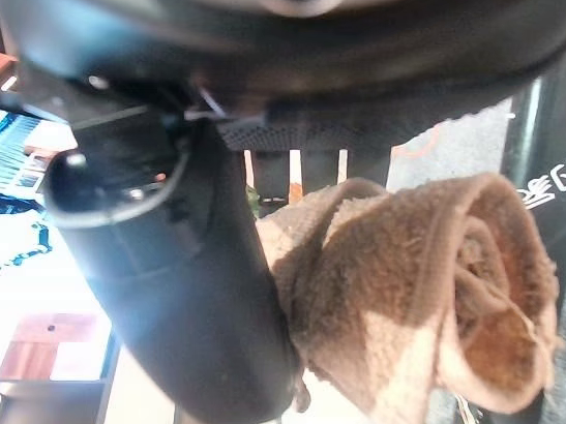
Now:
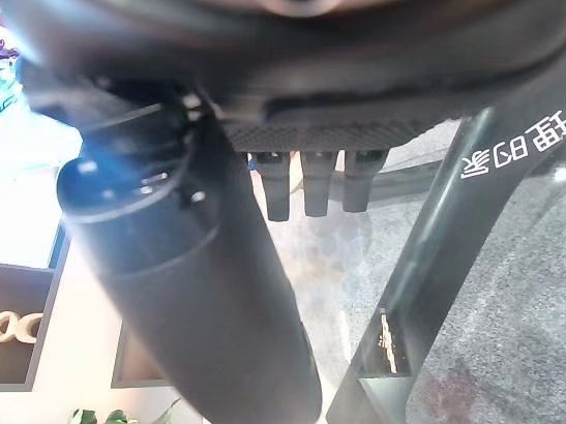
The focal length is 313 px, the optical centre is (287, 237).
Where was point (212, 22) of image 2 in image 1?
on the gripper
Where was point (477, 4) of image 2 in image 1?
on the gripper
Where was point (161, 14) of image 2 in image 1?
on the gripper
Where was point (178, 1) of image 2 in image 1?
on the gripper
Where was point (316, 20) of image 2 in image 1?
on the gripper
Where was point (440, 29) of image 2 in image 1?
on the gripper
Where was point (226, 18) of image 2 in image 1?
on the gripper
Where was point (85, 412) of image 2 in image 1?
out of view
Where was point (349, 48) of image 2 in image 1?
on the gripper
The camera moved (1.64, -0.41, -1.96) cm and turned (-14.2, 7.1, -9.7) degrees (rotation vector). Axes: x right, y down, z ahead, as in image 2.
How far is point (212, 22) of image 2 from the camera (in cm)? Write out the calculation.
In image 1: it moves with the camera, so can't triangulate
Depth ~ 4.5 cm
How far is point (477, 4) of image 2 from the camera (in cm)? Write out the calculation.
In image 1: it moves with the camera, so can't triangulate
Depth ~ 4.2 cm
